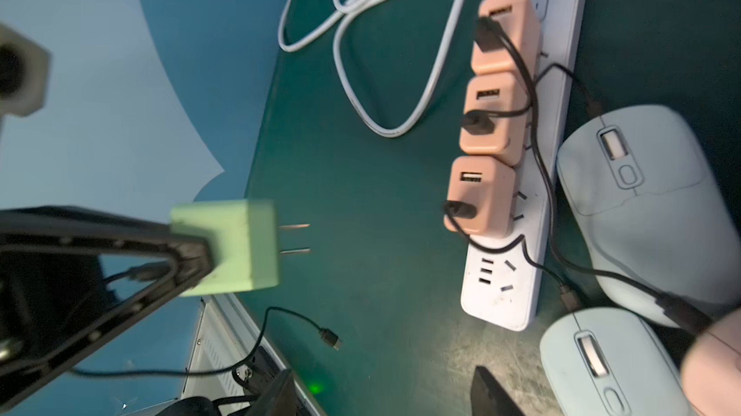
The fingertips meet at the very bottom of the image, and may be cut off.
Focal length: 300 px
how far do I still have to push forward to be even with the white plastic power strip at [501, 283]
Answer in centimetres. The white plastic power strip at [501, 283]: 10 centimetres.
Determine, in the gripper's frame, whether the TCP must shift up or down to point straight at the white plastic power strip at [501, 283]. Shift down.
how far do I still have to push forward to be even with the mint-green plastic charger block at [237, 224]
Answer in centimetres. The mint-green plastic charger block at [237, 224]: 5 centimetres.
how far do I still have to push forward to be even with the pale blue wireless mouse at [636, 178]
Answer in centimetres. The pale blue wireless mouse at [636, 178]: 8 centimetres.
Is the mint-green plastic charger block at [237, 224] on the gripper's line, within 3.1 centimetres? no
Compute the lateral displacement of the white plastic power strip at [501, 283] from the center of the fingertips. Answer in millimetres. Roughly 81 millimetres right.
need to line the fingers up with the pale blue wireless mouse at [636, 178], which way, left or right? Right for the pale blue wireless mouse at [636, 178].
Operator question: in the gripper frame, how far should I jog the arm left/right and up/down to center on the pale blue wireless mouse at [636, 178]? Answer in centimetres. You'd move 13 centimetres right and 4 centimetres up.
